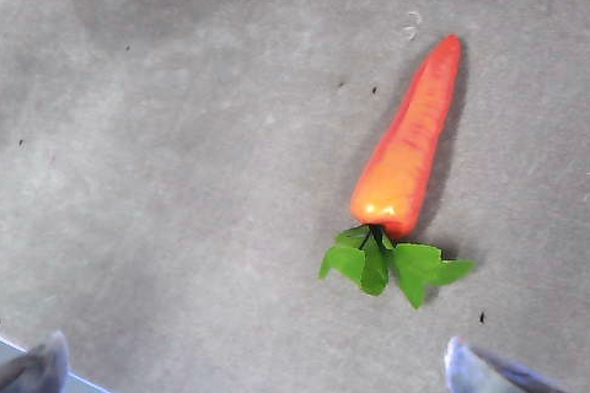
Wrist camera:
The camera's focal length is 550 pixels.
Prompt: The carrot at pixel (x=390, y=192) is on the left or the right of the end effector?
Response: right

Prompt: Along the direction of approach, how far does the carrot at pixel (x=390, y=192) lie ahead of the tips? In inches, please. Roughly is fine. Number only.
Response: 7

